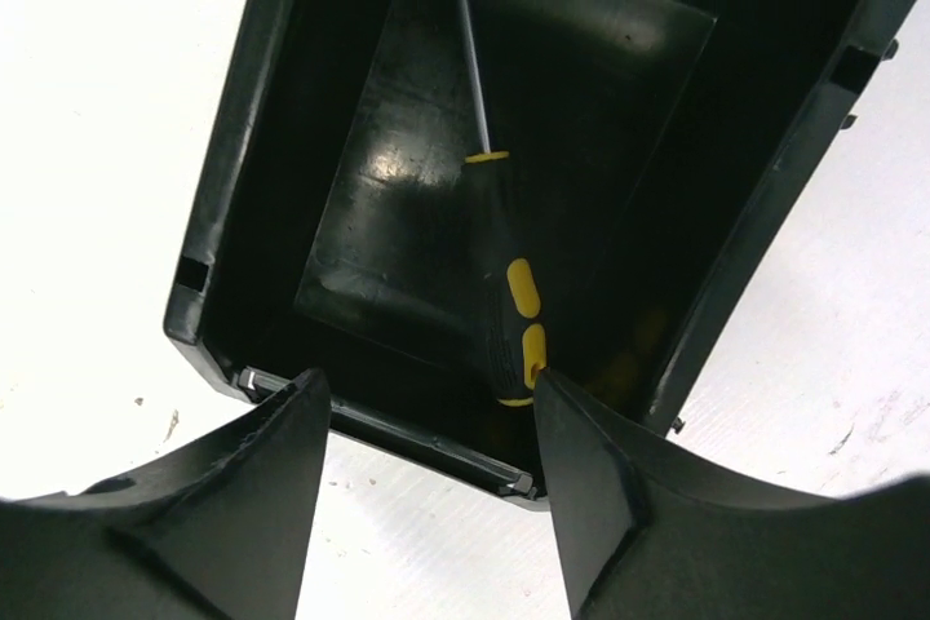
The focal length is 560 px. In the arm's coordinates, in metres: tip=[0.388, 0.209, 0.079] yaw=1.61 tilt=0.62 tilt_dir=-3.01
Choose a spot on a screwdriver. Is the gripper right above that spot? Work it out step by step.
Screwdriver: pixel (512, 326)
Spot straight below the gripper: (445, 324)
Offset right in the image ≈ 0.022 m
Offset up in the image ≈ 0.009 m
Image right, in the arm's axes = (cos(yaw), sin(yaw)) = (cos(1.61), sin(1.61)) = (-0.039, 0.999)
Image up, in the arm's axes = (-sin(yaw), cos(yaw)) = (-0.999, -0.039)
Move = offset right × image right + offset up × image up = 0.022 × (-0.039, 0.999) + 0.009 × (-0.999, -0.039) = (-0.010, 0.022) m
New position = tip + move = (0.388, 0.209) + (-0.010, 0.022) = (0.378, 0.231) m
Distance to move = √((-0.010)² + 0.022²) = 0.024 m
Lined up (within 0.02 m)? 0.024 ≥ 0.02, so no
